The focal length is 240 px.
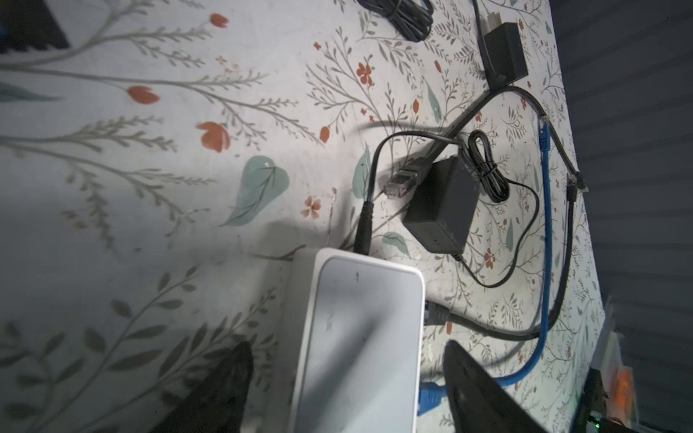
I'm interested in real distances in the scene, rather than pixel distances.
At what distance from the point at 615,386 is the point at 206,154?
708 mm

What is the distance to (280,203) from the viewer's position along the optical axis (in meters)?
0.111

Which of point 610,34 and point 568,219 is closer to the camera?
point 568,219

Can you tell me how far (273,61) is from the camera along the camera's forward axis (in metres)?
0.115

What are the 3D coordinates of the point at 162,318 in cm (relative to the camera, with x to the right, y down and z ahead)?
(-6.3, 3.3, 8.4)

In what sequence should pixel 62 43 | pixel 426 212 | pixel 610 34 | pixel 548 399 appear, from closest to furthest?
1. pixel 62 43
2. pixel 426 212
3. pixel 548 399
4. pixel 610 34

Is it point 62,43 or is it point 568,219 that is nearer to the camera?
point 62,43

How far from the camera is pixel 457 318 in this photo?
181 millimetres

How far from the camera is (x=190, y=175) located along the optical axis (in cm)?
9.2

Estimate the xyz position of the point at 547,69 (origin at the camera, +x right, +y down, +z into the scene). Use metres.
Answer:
(0.310, -0.213, 0.374)

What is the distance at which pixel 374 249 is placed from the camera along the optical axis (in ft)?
0.466

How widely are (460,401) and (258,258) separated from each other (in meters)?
0.088

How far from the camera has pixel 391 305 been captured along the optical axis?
11.4cm

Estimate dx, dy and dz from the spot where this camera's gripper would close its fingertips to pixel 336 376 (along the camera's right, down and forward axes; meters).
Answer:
(-0.003, 0.007, 0.000)

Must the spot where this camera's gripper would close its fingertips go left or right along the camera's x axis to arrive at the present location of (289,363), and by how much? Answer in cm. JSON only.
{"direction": "left", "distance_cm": 2.1}

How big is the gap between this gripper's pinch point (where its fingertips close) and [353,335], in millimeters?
9

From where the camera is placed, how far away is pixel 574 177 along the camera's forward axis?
0.387 meters

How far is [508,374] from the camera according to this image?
0.223 meters

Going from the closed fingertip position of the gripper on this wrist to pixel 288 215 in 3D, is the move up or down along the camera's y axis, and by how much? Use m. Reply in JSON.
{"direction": "up", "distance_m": 0.051}

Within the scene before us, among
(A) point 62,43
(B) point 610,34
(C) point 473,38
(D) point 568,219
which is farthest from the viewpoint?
(B) point 610,34

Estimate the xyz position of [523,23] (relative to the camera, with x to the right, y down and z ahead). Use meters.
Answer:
(0.239, -0.244, 0.327)

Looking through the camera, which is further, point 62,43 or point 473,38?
point 473,38

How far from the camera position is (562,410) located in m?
0.296

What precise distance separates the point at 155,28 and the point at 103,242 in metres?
0.073

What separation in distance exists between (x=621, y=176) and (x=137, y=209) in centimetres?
69.2

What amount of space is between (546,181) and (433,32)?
239 millimetres

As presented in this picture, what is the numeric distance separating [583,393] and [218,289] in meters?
0.508
